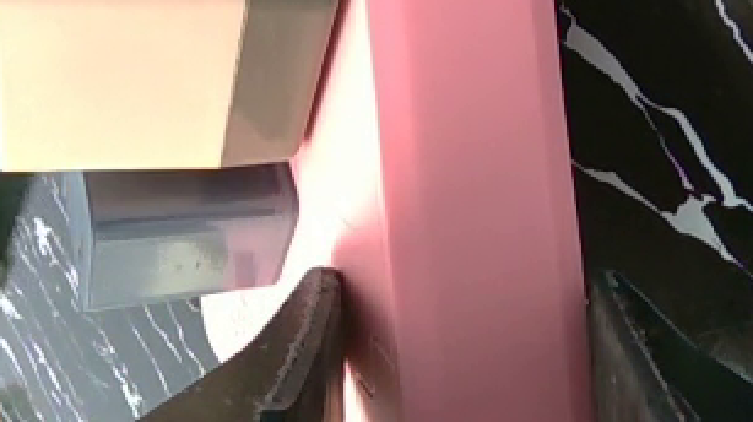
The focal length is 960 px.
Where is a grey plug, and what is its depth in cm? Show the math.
Position in the image: (185, 229)
Edge pixels: (79, 241), (292, 232)
Size in the image = sqrt((292 - 79)^2 + (241 - 232)^2) = 213 px
True size ≈ 3.3 cm
Depth = focal length * true size / size in the image = 960 * 3.3 / 213 = 14.9 cm
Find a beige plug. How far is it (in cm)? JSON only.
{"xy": [148, 11], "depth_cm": 11.8}
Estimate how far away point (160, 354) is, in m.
0.370
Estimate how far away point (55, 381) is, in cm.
50.7
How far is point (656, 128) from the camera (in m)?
0.155
